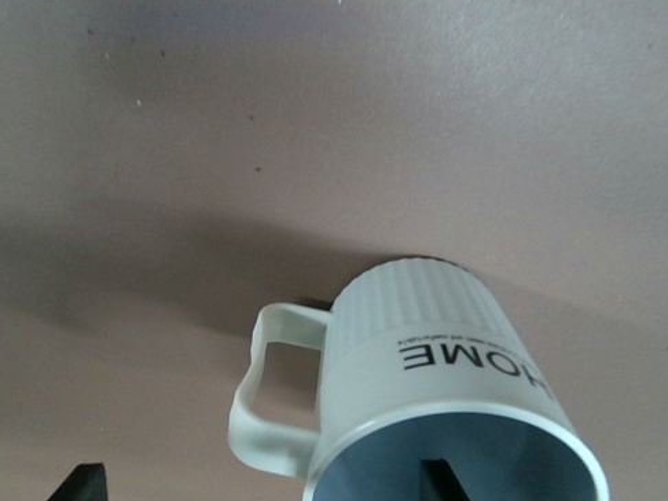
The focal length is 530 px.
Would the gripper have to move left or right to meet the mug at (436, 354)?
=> Looks like right.
